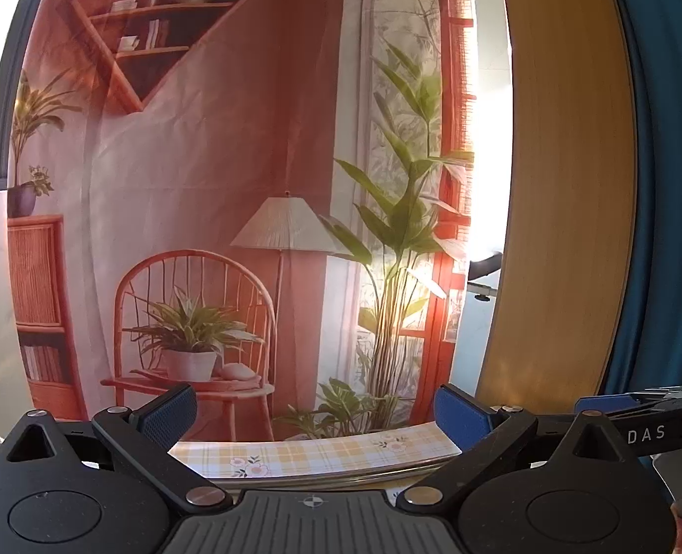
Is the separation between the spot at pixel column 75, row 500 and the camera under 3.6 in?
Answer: Yes
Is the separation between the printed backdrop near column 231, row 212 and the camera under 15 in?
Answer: No
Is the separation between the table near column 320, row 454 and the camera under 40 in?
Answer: Yes
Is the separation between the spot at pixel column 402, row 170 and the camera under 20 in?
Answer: No
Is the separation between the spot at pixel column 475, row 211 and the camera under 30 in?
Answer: No
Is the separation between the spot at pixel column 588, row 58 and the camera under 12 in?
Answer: No
